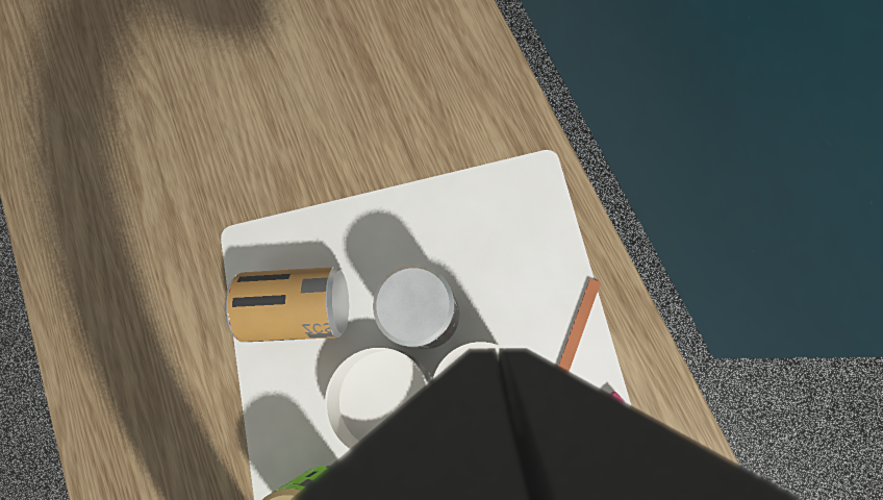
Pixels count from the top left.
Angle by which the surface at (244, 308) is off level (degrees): 10 degrees
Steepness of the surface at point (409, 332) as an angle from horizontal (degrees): 0 degrees
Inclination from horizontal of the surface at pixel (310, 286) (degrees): 19 degrees
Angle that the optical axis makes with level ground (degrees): 77 degrees
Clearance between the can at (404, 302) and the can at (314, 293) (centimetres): 4.8 cm
